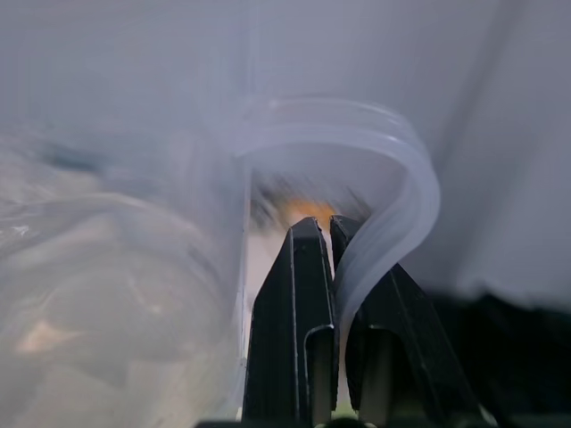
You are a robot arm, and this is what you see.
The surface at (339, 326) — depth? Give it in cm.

Roughly 6.3 cm.

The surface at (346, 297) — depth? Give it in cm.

Roughly 6.5 cm.

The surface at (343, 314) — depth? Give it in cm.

Roughly 6.4 cm.

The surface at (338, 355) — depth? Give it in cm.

Roughly 6.7 cm.

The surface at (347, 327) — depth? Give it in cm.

Roughly 6.5 cm.

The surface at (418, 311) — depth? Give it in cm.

Roughly 6.2 cm.

